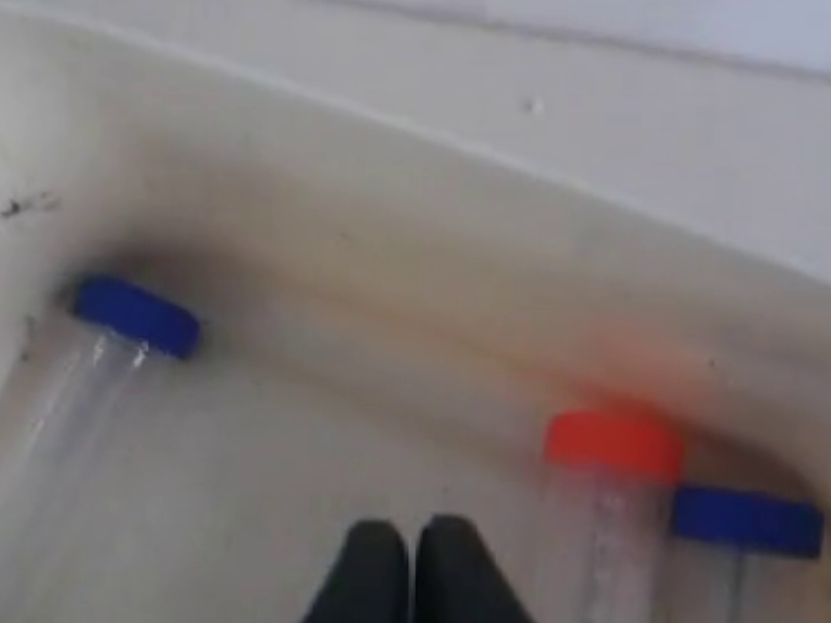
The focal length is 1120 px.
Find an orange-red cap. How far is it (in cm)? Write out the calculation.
Pixel: (633, 441)
Edge pixels: (549, 430), (684, 452)
Apparent size = sqrt((684 - 549)^2 + (452 - 430)^2) = 137 px
Real size ≈ 3.5 cm
Depth = focal length * real size / apparent size = 1120 * 3.5 / 137 = 28.6 cm
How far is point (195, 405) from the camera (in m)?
0.319
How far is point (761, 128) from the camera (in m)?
0.322
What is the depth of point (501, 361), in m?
0.304
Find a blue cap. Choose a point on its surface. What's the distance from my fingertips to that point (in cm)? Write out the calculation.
Where the fingertips would meet: pixel (413, 598), depth ≈ 12.0 cm
Blue cap: pixel (106, 302), depth ≈ 30.8 cm
Ahead = object depth - fingertip depth = 30.8 - 12.0 = 18.8 cm
Right of the fingertips ≈ -8.5 cm
Down from the fingertips ≈ -3.1 cm
Total distance = sqrt(ahead^2 + right^2 + down^2) = sqrt(18.8^2 + (-8.5)^2 + (-3.1)^2) = 20.9 cm
